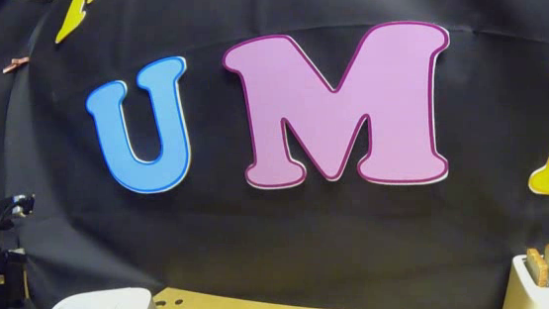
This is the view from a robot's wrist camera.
<question>How much farther than the surface at x=236, y=33 is the surface at x=267, y=293 from the camera? A rough figure will do.</question>
<answer>The surface at x=267, y=293 is farther from the camera than the surface at x=236, y=33 by 7 inches.</answer>
<question>Distance of the surface at x=239, y=139 from camera < 10 inches? Answer yes or no.</question>
<answer>No.</answer>
<question>Tell me the distance from the viewpoint to the surface at x=186, y=123. A rough figure will do.</question>
<answer>In camera coordinates, the surface at x=186, y=123 has a depth of 24 inches.</answer>
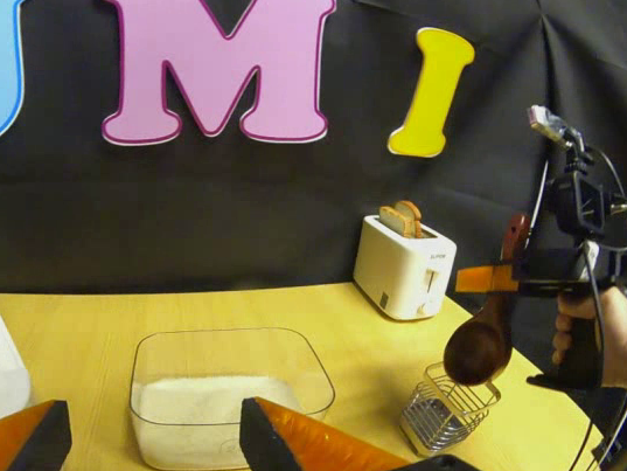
<question>Distance of the white toaster located at x=403, y=265 from camera < 50 inches? Answer yes or no.</question>
<answer>Yes.</answer>
<question>Tell me the distance from the viewpoint to the surface at x=49, y=233. A rough figure will do.</question>
<answer>In camera coordinates, the surface at x=49, y=233 has a depth of 19 inches.</answer>
